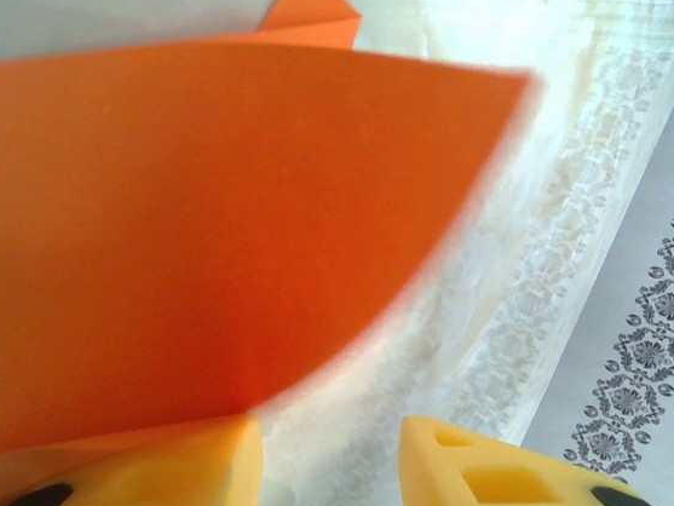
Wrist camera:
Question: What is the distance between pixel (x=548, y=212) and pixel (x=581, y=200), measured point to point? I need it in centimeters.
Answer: Taking depth into account, pixel (x=548, y=212) and pixel (x=581, y=200) are 6.7 cm apart.

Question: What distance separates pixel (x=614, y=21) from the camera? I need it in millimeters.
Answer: The distance between the lens and pixel (x=614, y=21) is 200 mm.

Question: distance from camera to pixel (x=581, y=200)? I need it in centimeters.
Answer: Measured from the camera, pixel (x=581, y=200) is 28.1 cm away.

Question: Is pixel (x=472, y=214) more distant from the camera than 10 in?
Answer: no

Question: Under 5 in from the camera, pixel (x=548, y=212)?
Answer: no

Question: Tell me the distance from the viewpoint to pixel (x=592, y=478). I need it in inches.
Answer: The camera sees pixel (x=592, y=478) at a depth of 2.6 in.

